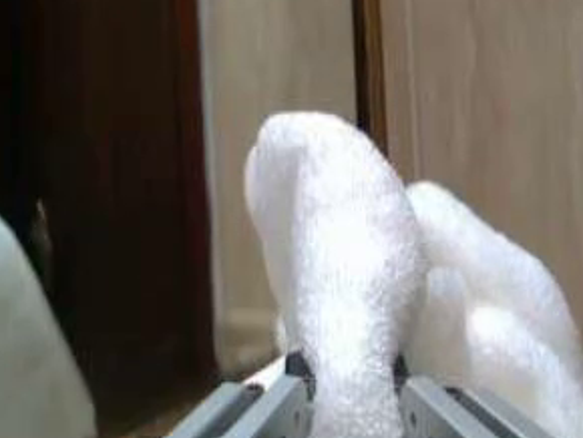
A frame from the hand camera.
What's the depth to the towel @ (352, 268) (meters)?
0.217
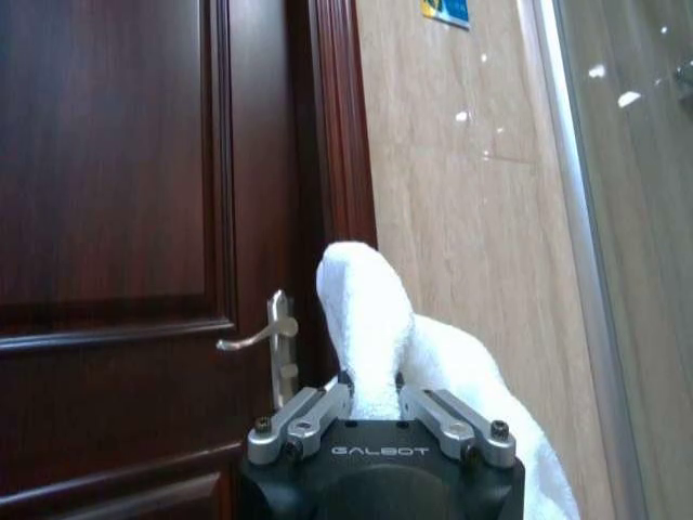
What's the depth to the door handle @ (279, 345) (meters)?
0.567
